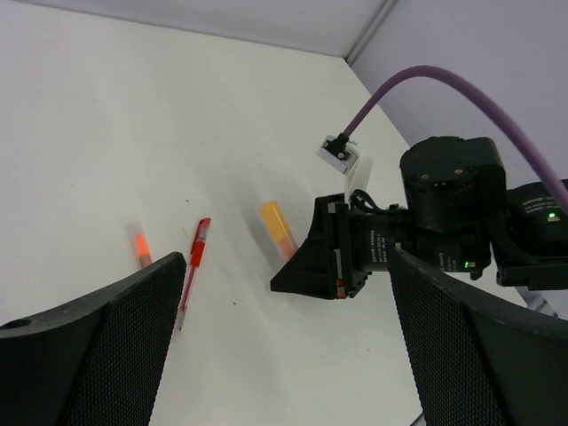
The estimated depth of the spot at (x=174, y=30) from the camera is 61 cm.
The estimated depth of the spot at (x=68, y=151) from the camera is 38 cm.
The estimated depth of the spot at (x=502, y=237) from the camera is 26 cm.
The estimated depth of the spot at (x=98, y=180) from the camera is 38 cm.
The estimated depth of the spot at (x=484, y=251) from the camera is 28 cm.
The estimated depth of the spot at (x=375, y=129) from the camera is 76 cm.
